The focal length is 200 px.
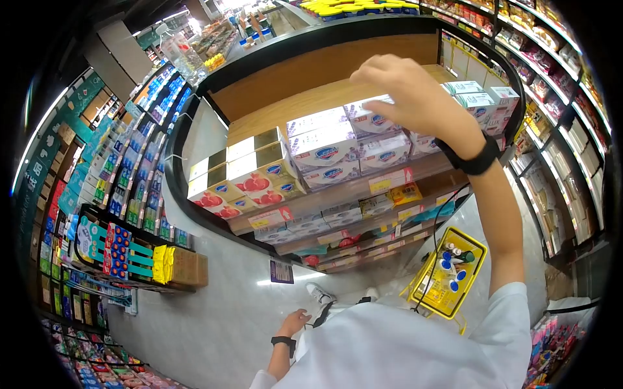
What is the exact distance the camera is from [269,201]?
38.0cm

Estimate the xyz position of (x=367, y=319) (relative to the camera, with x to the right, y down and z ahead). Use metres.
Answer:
(0.107, 0.250, 0.340)

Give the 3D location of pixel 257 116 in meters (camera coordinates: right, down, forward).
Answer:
(-0.168, -0.237, 0.537)

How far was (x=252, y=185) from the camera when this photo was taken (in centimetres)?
31.9

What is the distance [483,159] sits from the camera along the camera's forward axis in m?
0.17

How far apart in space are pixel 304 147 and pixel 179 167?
0.782 feet

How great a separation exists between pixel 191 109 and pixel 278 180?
0.959 feet

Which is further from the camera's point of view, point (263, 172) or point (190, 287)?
point (190, 287)

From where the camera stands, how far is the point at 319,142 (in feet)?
0.91

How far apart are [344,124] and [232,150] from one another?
0.637 feet

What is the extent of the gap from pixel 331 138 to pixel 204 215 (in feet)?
0.96

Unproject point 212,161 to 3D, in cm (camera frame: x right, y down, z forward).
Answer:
(-19.1, -6.7, 33.1)

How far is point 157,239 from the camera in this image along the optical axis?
1.36 metres

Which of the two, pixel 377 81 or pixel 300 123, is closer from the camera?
pixel 377 81

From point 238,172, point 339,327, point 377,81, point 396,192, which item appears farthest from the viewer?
point 396,192

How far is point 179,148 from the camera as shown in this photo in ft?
1.02

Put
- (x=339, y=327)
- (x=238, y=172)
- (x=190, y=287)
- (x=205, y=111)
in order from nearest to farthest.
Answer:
(x=238, y=172) < (x=339, y=327) < (x=205, y=111) < (x=190, y=287)

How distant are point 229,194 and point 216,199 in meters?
0.03

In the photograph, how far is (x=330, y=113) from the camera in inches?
11.75

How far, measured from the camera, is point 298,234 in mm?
568

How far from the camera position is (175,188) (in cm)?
30.0

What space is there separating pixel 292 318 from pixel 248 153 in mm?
525

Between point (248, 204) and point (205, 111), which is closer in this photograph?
point (248, 204)
